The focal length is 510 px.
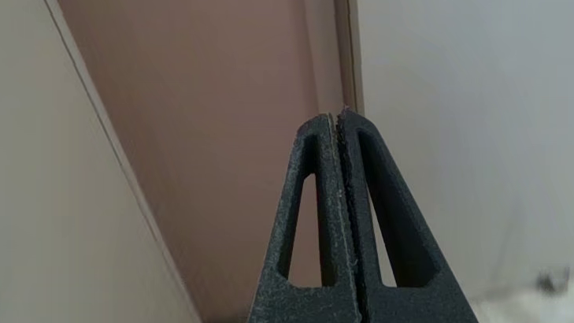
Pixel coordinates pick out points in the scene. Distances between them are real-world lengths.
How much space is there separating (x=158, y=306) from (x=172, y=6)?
1.194 feet

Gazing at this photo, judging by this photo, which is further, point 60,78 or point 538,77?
point 538,77

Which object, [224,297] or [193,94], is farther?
[224,297]

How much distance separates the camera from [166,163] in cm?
72.0

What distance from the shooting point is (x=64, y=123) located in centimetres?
47.5

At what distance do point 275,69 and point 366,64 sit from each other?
0.115 m

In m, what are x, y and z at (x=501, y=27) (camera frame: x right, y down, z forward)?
(0.239, -0.150, 0.572)

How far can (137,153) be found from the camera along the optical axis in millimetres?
705

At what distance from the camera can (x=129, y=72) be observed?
62.7cm

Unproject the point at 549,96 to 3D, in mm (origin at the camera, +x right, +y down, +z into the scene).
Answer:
(325, -81, 640)

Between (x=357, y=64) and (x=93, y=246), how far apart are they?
0.343m

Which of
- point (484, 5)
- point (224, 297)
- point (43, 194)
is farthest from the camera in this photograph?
point (224, 297)

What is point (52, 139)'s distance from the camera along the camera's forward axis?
0.444 metres

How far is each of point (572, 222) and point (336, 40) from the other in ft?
1.621

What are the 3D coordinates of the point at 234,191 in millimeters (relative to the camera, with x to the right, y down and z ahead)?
(-79, 42, 762)

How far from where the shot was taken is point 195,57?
62.1cm

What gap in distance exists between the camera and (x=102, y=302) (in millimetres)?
489

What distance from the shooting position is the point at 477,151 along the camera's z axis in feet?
2.255

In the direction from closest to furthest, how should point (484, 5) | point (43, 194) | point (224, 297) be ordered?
point (43, 194)
point (484, 5)
point (224, 297)

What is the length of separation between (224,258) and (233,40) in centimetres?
38.8

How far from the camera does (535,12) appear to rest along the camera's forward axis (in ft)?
1.856

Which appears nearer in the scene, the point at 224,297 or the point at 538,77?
the point at 538,77

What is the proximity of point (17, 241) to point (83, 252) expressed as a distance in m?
0.104
